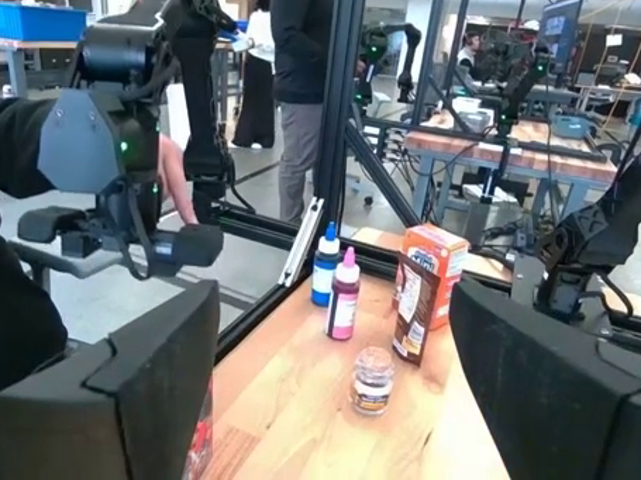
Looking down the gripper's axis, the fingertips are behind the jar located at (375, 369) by 271mm.
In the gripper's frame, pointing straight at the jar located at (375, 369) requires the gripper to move down.
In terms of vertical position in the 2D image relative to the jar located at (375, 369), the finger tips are further up.
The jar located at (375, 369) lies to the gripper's right.
